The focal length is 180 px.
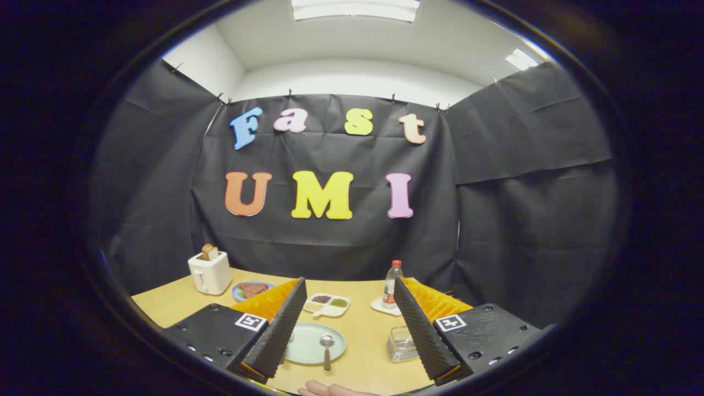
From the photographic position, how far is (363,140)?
107.5 cm

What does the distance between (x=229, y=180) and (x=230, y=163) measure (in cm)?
13.1

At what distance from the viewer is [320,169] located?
3.320 feet

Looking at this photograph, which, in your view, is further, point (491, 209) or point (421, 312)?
point (491, 209)

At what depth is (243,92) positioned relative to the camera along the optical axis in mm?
976

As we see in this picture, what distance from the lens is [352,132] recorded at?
1.067m

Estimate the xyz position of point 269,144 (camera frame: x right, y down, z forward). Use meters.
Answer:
(-0.550, -0.417, 0.958)

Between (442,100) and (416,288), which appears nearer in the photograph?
(416,288)

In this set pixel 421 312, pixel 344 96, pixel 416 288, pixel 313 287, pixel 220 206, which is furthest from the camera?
pixel 344 96

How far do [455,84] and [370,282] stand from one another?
200.6 cm

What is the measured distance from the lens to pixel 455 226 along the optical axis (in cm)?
100.4

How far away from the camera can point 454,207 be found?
1.019 metres

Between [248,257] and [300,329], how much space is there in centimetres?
70.6

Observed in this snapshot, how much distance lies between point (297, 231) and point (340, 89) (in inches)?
47.96

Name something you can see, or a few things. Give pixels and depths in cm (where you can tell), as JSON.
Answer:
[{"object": "wire cutlery holder", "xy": [401, 344]}, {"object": "spoon", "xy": [327, 343]}, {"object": "fork", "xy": [287, 344]}, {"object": "worktop", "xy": [363, 319], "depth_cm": 47.8}]

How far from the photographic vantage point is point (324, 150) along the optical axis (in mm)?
1026

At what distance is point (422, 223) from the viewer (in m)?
1.053

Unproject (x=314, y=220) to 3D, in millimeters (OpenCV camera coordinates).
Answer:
(-239, 120, 986)
